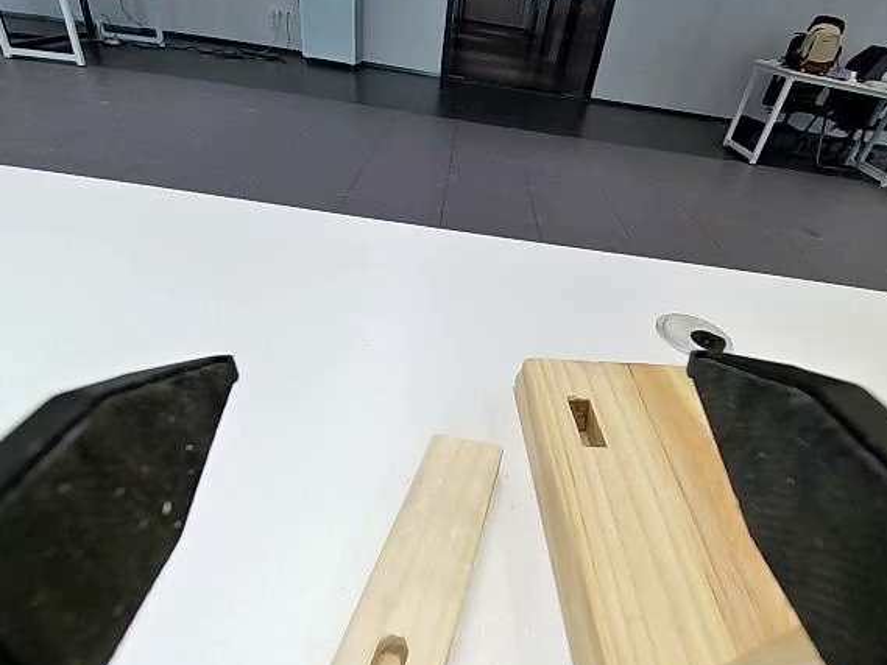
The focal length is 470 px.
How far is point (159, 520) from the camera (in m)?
0.07
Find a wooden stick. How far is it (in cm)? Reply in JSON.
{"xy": [390, 664], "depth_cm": 17.1}
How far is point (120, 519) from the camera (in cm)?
6.5
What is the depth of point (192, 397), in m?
0.08
